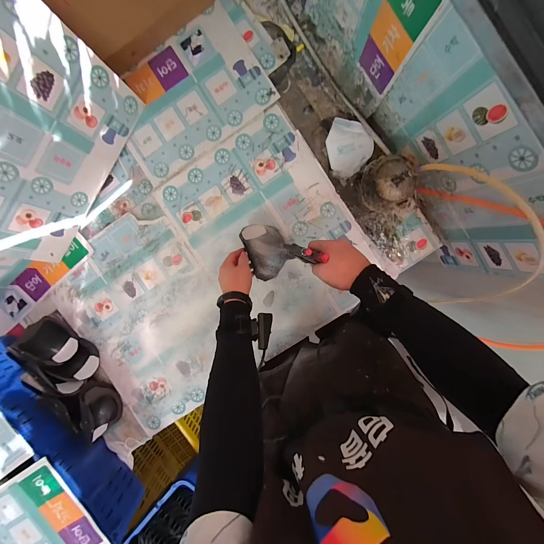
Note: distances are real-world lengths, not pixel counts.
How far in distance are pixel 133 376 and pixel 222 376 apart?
1.395 ft

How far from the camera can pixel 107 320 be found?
0.726 metres

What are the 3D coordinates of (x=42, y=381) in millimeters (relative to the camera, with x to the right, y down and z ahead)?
(-568, 271, 653)

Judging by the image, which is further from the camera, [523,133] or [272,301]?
[272,301]

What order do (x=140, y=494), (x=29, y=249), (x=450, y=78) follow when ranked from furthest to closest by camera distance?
(x=140, y=494)
(x=29, y=249)
(x=450, y=78)

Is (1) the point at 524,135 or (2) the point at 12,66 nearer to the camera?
(1) the point at 524,135

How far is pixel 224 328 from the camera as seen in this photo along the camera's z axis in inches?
19.56

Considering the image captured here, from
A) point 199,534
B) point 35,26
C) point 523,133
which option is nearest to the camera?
point 199,534

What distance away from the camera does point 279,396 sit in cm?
53.8

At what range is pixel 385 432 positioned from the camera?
276mm

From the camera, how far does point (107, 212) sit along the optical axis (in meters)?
0.709

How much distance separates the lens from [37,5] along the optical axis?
0.441 meters

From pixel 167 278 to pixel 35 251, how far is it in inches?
12.20

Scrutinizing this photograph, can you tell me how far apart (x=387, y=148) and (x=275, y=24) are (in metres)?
0.410

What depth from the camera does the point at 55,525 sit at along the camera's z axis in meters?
0.601

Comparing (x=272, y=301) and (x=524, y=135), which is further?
(x=272, y=301)

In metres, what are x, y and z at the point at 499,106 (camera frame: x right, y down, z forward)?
(0.320, -0.233, 0.373)

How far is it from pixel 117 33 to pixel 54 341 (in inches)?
28.73

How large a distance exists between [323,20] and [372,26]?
166mm

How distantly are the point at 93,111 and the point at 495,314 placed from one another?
1086 mm

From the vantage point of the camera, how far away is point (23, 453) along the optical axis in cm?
59.0

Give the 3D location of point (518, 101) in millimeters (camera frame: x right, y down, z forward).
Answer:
(325, -224, 348)

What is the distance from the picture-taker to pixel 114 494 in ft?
2.241
